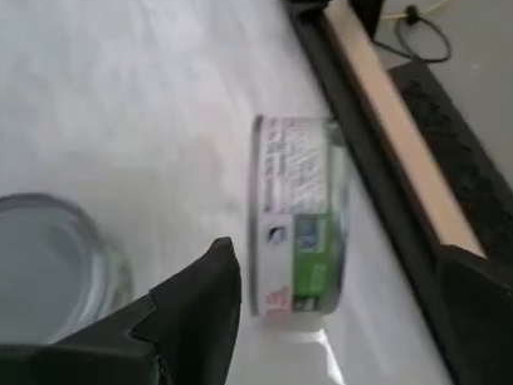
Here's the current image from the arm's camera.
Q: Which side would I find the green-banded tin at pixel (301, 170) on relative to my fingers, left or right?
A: left
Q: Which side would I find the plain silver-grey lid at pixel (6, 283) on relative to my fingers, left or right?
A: left
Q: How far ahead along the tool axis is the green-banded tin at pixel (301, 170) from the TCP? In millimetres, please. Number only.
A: 26
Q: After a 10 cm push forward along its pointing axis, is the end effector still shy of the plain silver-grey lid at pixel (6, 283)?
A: No
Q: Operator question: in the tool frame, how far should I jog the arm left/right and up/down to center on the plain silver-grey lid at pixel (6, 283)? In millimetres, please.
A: 131 to the left, 38 down
